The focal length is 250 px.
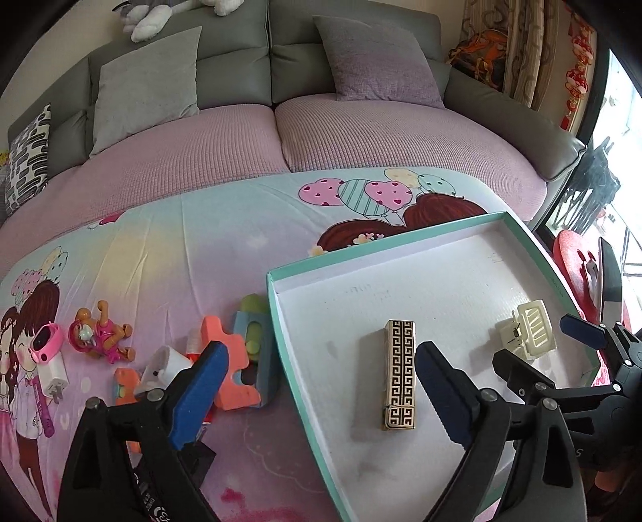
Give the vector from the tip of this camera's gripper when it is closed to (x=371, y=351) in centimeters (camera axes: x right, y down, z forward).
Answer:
(3.9, 2.1, 4.6)

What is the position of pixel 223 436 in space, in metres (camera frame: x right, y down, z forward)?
(-0.069, 0.114, 0.139)

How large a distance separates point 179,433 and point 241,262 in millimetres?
179

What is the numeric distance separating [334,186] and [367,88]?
533mm

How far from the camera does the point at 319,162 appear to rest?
39.2cm

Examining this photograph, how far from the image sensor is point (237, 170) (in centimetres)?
36.4

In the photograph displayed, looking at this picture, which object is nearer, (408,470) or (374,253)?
(408,470)

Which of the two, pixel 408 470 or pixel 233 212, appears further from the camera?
pixel 233 212

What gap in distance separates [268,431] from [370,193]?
10.77 inches

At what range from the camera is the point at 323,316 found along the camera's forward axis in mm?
193

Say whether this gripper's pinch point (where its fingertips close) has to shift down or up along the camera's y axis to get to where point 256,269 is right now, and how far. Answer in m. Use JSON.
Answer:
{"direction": "up", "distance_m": 0.041}

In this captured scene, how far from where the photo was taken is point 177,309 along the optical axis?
7.67 inches

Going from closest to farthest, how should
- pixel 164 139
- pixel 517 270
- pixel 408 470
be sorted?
1. pixel 408 470
2. pixel 517 270
3. pixel 164 139

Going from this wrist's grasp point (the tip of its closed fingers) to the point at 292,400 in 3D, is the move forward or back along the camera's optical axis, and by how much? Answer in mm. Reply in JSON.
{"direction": "forward", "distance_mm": 27}

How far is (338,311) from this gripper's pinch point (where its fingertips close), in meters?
0.07

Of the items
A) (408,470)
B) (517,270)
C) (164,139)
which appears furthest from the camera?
(164,139)

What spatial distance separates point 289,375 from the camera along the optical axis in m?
0.14

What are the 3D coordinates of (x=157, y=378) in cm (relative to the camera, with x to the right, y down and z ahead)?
(-9.8, 6.1, 11.6)

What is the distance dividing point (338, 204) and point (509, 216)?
0.22 metres

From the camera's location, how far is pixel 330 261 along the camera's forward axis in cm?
19.8

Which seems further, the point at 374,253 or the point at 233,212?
the point at 233,212

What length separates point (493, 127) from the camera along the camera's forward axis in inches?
23.22

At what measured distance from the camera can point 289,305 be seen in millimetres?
198

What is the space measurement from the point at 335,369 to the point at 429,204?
232 mm

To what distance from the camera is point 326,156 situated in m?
0.40

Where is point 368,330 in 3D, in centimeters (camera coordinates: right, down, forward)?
(3.8, 4.2, 18.6)

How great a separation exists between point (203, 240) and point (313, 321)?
5.89 inches
